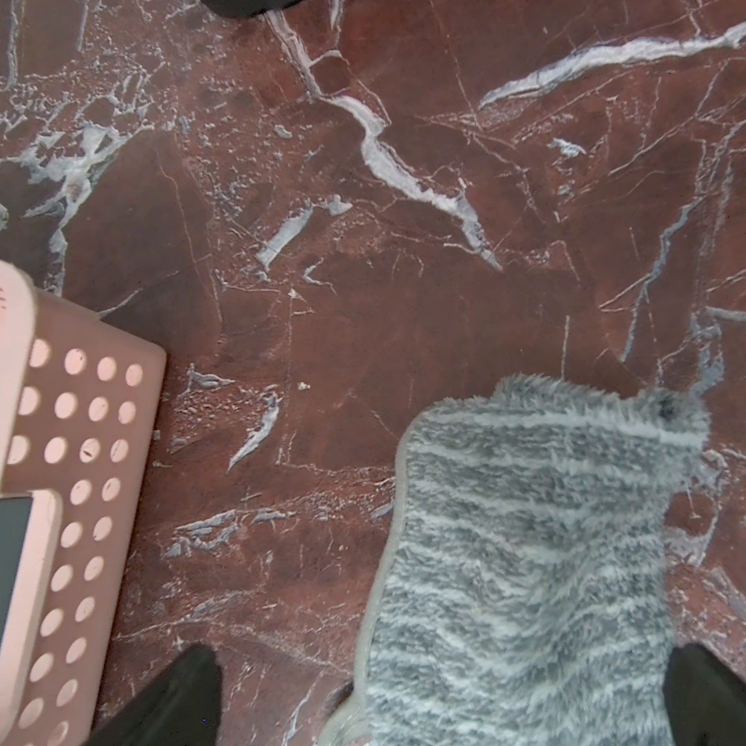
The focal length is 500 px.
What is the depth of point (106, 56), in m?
0.26
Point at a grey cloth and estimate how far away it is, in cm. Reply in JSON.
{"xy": [529, 564], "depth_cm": 15.2}
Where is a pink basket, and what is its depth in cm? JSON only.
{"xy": [80, 484], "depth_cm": 18.6}
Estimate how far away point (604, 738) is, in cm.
16.8
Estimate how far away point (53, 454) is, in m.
0.17
